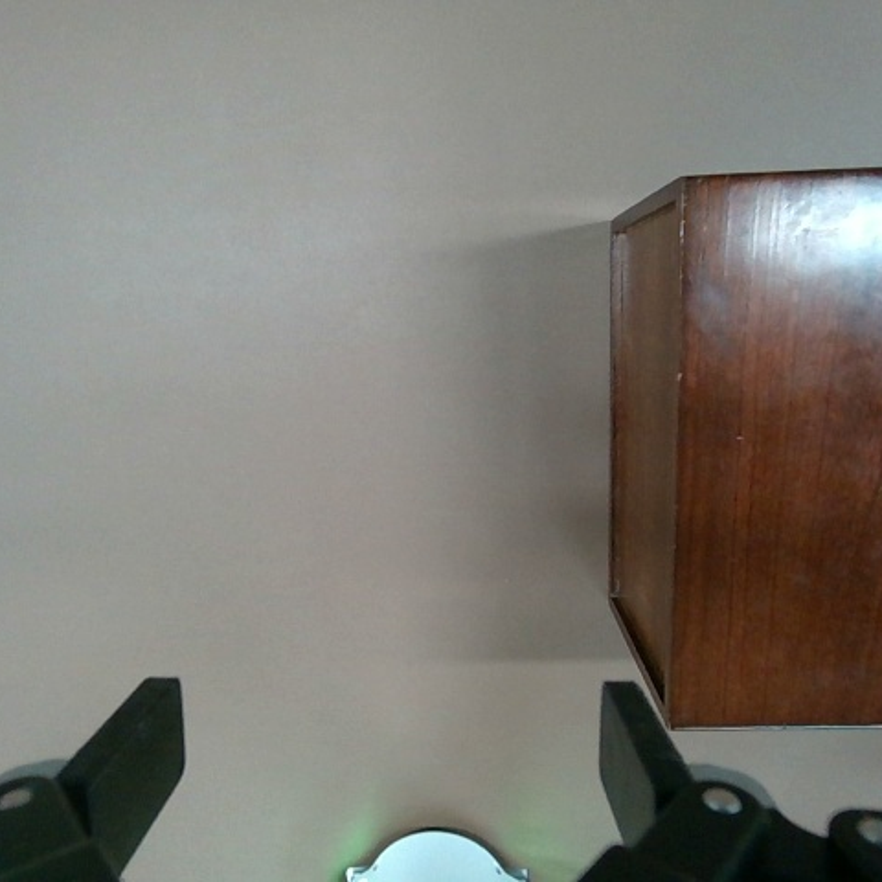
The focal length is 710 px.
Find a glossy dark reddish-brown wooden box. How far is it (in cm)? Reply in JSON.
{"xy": [816, 506], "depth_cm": 43.0}
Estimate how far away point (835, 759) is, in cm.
68.5
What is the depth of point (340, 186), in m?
0.614
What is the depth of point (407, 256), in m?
0.622
